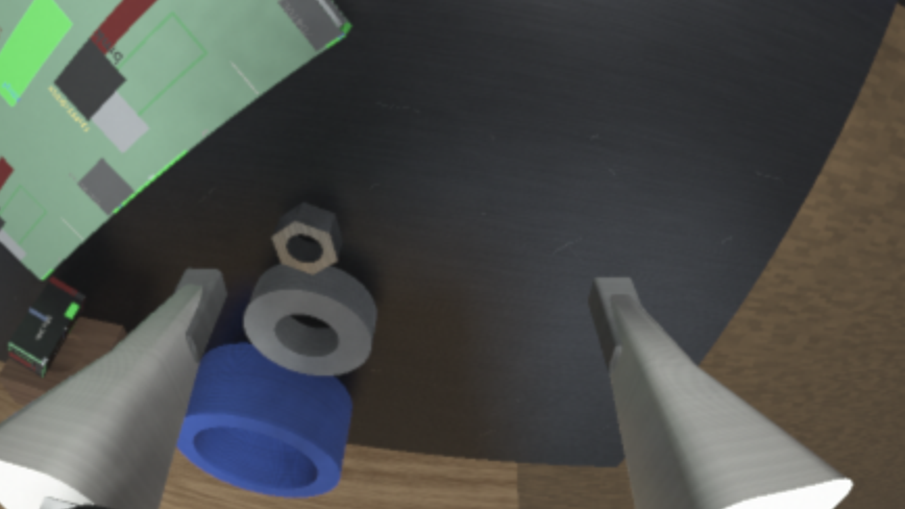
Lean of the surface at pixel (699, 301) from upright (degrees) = 90
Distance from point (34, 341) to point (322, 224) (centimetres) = 18.4
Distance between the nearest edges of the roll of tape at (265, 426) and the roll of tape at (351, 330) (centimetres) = 1.1
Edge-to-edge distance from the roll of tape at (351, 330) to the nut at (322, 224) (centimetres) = 0.6
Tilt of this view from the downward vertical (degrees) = 41
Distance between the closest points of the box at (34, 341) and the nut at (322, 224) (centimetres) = 14.8
